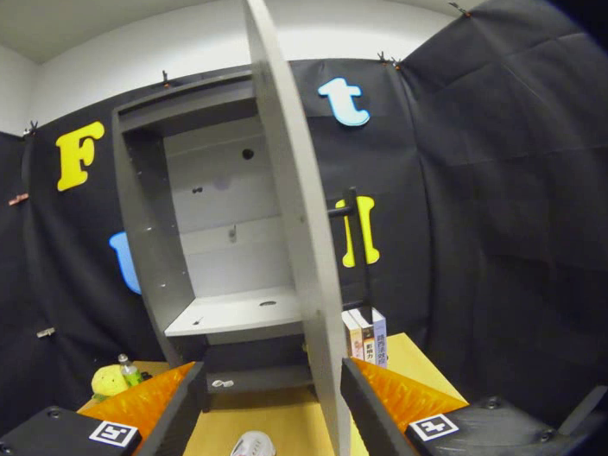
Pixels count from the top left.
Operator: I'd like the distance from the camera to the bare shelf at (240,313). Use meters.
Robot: about 0.630 meters
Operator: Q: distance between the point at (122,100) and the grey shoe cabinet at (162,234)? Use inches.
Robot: about 30.2 inches
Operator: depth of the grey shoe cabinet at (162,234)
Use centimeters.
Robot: about 66.1 centimeters
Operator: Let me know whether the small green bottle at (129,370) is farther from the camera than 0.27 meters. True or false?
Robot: true
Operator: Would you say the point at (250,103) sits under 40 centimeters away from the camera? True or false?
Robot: false
